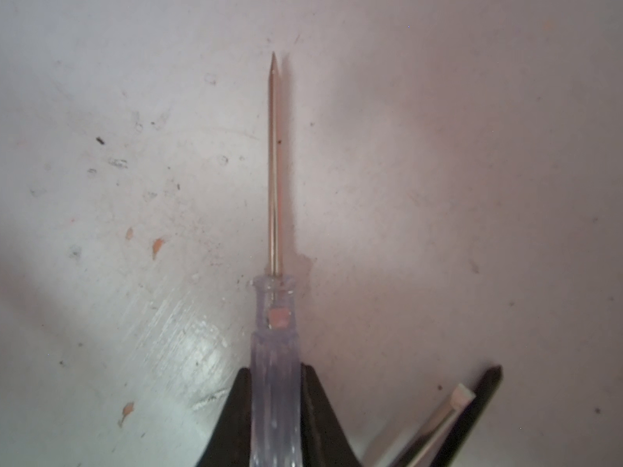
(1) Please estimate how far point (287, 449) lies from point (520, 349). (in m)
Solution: 0.089
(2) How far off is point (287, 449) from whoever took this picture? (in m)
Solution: 0.097
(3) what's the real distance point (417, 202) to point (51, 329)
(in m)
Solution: 0.151
